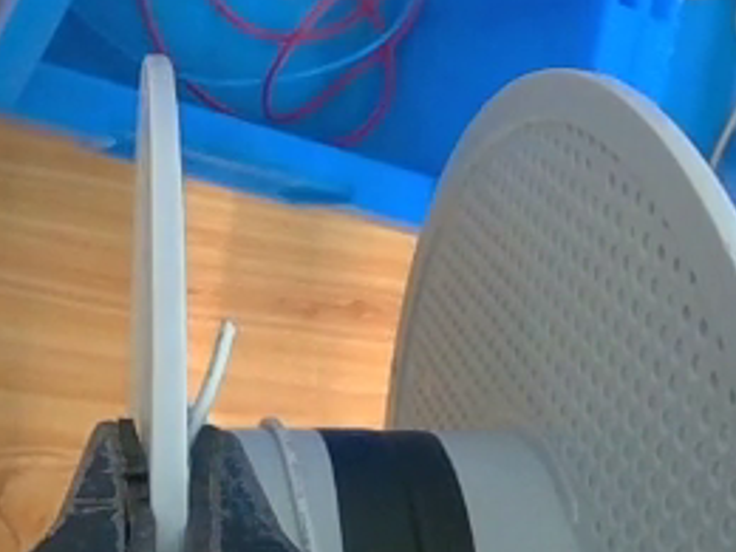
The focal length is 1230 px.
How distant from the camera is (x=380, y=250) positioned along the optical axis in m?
0.42

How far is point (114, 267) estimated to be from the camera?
375mm

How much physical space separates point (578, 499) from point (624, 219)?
0.04m

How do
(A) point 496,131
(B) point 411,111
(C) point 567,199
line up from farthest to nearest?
(B) point 411,111 → (A) point 496,131 → (C) point 567,199

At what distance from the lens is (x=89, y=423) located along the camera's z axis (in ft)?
1.23

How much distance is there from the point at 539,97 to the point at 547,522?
63mm

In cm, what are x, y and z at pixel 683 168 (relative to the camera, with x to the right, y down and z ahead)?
(3.7, -1.3, 15.3)

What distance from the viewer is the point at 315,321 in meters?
0.41

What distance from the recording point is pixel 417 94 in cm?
39.1

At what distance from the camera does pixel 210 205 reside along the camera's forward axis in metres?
0.39

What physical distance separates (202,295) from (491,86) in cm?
11.1

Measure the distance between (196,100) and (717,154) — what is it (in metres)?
0.21

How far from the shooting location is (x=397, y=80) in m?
0.41

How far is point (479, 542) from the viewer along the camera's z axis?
0.17 m

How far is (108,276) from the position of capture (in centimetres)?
37.5

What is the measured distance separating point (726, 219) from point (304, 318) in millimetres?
270

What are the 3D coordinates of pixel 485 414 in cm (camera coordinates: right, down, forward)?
(1.8, 2.3, 20.6)

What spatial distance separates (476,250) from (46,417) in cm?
20.0

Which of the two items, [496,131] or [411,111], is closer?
[496,131]

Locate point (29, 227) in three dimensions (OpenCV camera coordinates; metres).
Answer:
(-0.103, -0.015, 0.361)

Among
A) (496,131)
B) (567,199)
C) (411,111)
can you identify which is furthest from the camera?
(411,111)

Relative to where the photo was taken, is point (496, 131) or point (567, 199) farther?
point (496, 131)

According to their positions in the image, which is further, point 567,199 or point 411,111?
point 411,111
